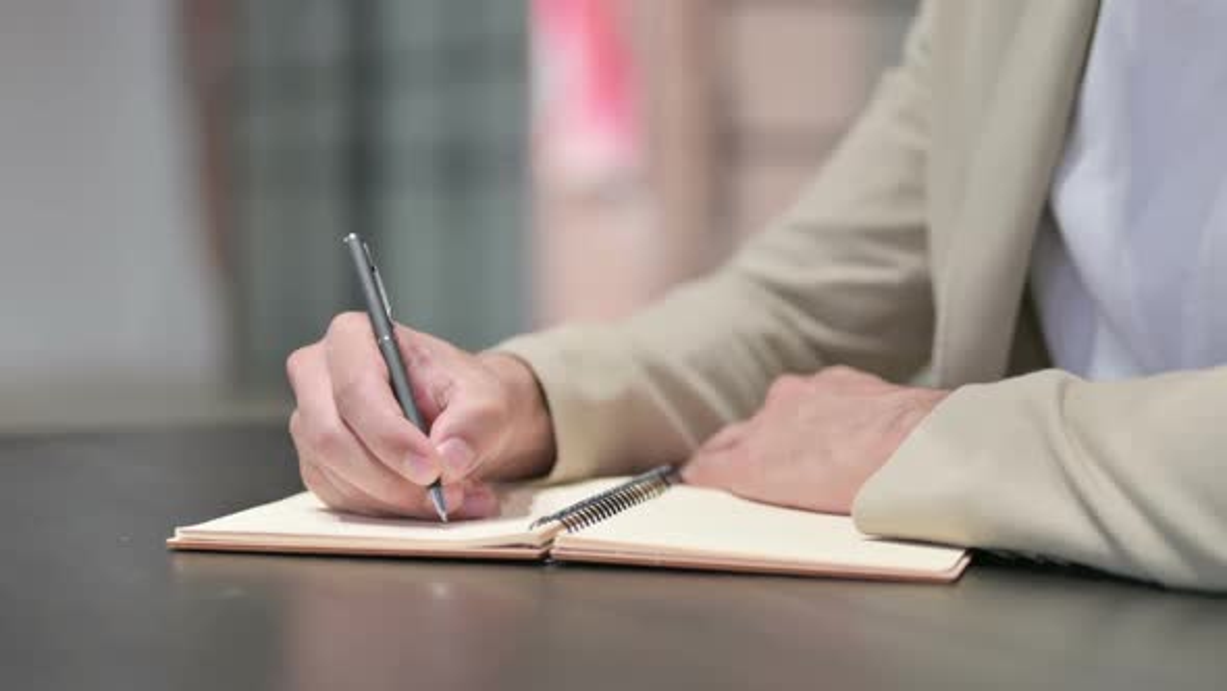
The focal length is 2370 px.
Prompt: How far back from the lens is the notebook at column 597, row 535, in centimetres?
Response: 89.2 centimetres

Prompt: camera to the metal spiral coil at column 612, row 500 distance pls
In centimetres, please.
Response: 98.2 centimetres

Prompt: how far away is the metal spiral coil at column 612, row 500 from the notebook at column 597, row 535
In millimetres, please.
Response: 91 millimetres

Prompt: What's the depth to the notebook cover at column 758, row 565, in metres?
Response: 0.866 metres

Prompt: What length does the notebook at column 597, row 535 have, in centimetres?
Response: 30.6 centimetres

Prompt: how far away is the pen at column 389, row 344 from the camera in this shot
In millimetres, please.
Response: 988 millimetres

